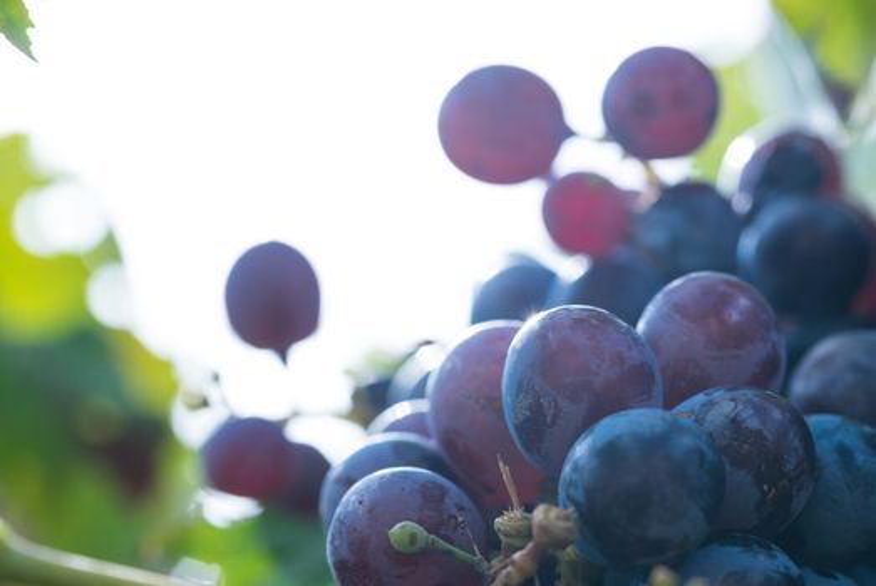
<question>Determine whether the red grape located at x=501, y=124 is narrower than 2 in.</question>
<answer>Yes.</answer>
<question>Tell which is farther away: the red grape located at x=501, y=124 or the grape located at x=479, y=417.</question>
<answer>I think the red grape.</answer>
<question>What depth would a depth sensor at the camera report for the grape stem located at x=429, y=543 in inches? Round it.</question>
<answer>Roughly 8 in.</answer>
